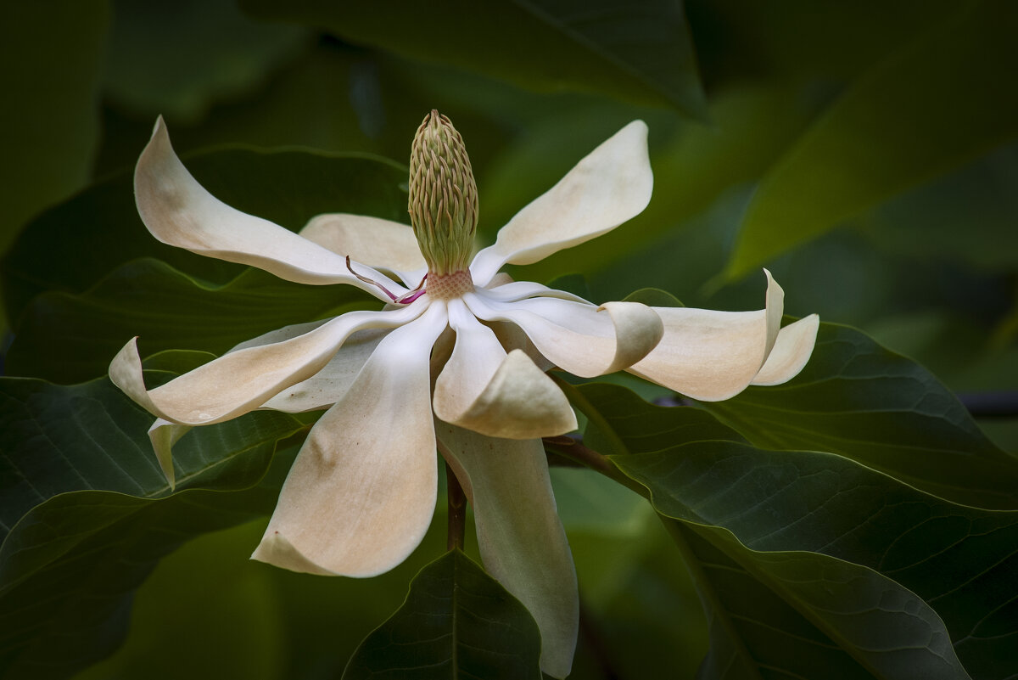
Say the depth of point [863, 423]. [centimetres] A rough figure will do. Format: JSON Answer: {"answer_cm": 49}
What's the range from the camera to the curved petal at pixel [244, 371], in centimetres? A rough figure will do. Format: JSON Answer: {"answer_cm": 40}
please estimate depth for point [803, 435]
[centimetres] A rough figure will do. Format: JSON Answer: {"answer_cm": 48}
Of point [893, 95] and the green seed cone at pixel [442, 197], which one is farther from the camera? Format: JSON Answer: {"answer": "point [893, 95]"}
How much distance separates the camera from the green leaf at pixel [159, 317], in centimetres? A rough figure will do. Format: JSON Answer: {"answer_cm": 50}
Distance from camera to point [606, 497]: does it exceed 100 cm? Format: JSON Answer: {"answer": false}
